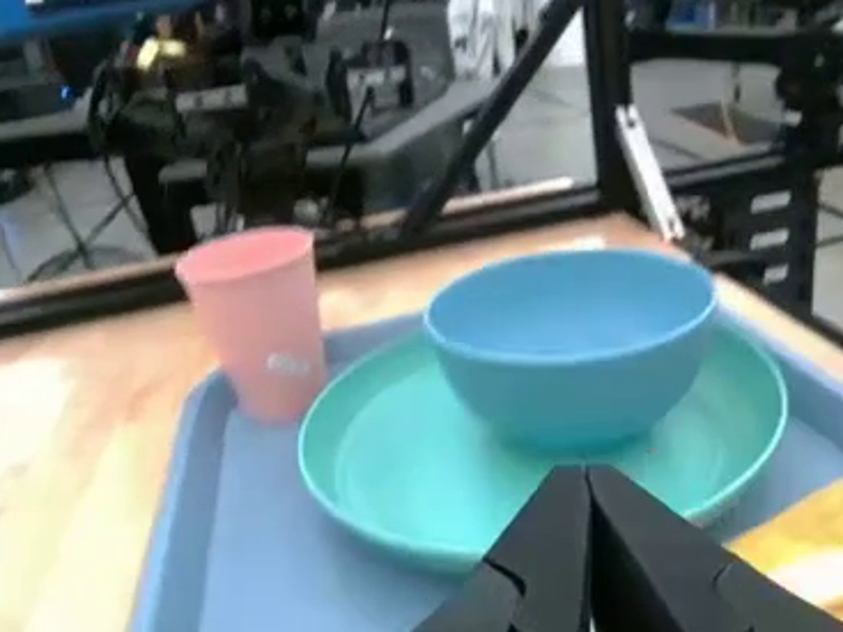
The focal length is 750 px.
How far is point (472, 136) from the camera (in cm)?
74.7
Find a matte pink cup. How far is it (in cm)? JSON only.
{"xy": [249, 274], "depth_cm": 41.9}
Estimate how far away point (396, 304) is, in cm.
64.3
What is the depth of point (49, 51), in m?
1.150
